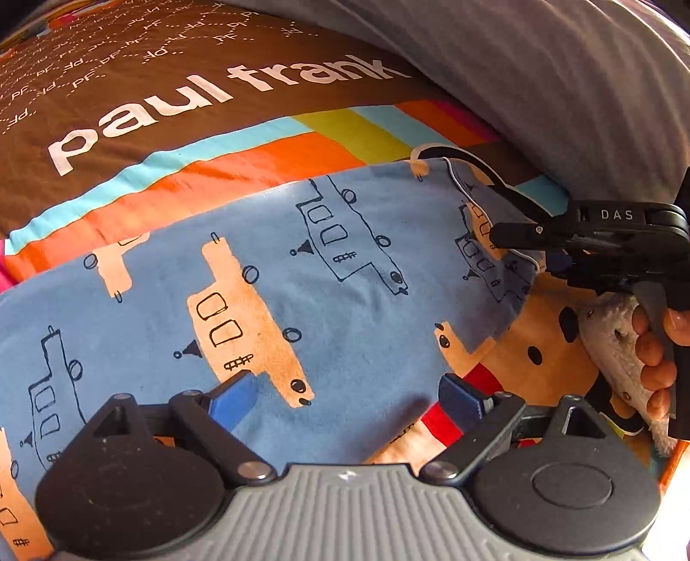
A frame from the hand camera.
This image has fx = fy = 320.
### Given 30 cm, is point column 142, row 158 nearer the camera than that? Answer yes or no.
yes

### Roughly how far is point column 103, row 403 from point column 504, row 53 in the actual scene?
42.6 cm

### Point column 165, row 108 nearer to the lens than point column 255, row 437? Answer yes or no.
no

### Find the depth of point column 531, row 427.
8.2 cm

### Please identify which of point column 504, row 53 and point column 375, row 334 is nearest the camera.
point column 375, row 334

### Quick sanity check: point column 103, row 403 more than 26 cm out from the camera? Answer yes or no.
no

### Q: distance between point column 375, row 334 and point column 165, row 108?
26.2 cm

